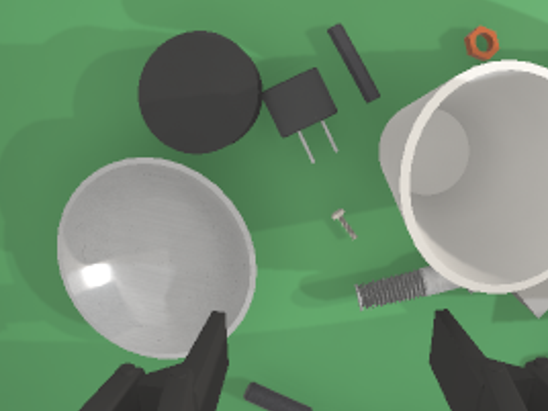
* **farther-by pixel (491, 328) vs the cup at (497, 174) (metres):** 0.06
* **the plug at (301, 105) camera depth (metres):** 0.22
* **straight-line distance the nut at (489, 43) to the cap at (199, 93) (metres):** 0.15
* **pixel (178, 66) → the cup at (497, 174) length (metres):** 0.16
